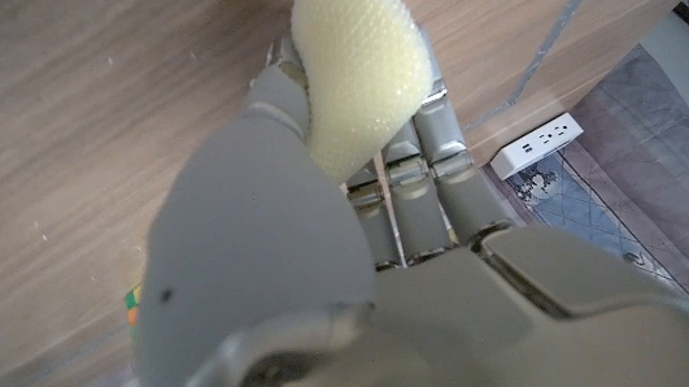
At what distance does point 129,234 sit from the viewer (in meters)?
0.23

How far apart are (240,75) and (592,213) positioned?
0.72 meters

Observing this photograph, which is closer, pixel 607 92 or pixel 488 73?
pixel 488 73

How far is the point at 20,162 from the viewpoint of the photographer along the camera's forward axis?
134 mm

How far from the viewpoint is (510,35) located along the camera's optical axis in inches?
10.43

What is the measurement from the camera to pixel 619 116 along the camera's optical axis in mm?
627

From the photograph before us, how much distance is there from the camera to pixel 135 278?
30.2cm

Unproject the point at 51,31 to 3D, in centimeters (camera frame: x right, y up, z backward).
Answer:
(-11.0, 5.6, -10.2)

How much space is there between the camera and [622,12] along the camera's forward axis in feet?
1.11

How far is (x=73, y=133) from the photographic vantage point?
136 millimetres

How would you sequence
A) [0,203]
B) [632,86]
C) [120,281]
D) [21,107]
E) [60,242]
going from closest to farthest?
[21,107] → [0,203] → [60,242] → [120,281] → [632,86]

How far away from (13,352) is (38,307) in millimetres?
134

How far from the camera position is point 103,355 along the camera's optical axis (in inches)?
19.56

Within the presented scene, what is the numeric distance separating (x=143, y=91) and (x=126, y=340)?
54.8 cm

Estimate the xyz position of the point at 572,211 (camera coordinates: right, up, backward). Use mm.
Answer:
(457, -34, -622)

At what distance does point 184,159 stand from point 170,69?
6.8cm

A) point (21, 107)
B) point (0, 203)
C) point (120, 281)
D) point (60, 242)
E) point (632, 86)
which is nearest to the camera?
point (21, 107)

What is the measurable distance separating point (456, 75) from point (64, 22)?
27.3cm

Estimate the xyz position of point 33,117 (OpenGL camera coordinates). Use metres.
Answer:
(-0.142, 0.032, -0.121)

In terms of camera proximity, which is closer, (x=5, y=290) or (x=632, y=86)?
(x=5, y=290)

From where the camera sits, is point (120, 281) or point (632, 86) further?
point (632, 86)

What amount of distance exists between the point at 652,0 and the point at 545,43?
0.15 meters

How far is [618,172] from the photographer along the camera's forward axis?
2.034 feet
